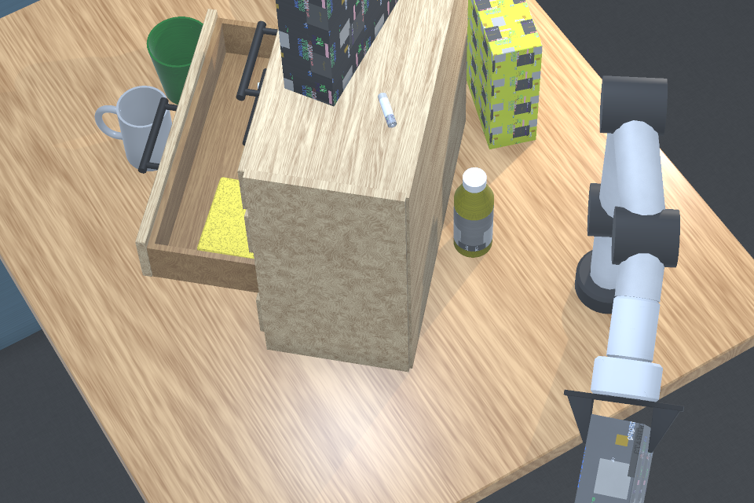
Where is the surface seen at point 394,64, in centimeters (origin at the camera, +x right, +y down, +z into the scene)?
(2.0, -21.6, 233.3)

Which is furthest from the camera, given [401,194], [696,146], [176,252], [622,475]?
[696,146]

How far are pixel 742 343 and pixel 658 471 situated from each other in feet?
3.20

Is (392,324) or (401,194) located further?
(392,324)

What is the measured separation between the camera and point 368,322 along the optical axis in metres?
2.46

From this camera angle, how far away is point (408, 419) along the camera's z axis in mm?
2511

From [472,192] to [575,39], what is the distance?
1.55m

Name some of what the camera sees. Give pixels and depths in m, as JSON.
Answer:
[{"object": "mug", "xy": [137, 122], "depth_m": 2.737}, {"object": "bottle", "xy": [473, 214], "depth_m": 2.554}]

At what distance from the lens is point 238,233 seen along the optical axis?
8.184 feet

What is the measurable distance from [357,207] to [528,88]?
1.538 feet

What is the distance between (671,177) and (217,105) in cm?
61.1

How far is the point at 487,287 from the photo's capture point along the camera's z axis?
2.61 meters

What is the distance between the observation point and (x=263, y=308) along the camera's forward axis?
2.48m

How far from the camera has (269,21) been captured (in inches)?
112.68

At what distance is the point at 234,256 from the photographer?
2.45 m

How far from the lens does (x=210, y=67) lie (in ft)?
8.58

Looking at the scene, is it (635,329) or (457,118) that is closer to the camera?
(635,329)

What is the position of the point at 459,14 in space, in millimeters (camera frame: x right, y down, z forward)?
(101, -289, 2471)
